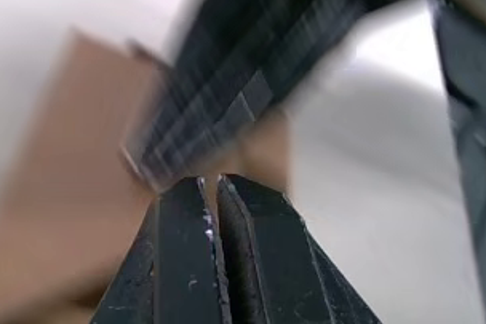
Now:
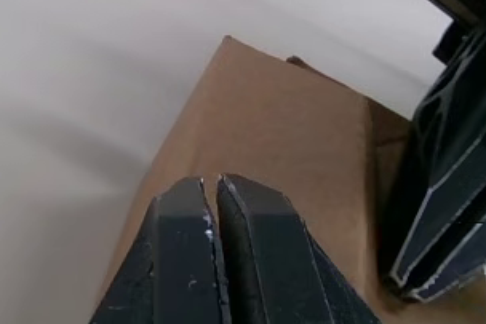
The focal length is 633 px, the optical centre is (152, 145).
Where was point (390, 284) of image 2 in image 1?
hidden
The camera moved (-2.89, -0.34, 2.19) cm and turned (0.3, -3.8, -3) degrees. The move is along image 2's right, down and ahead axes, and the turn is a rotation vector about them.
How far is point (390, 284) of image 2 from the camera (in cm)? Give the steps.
In image 1: hidden, so can't triangulate
Depth ≈ 10.8 cm
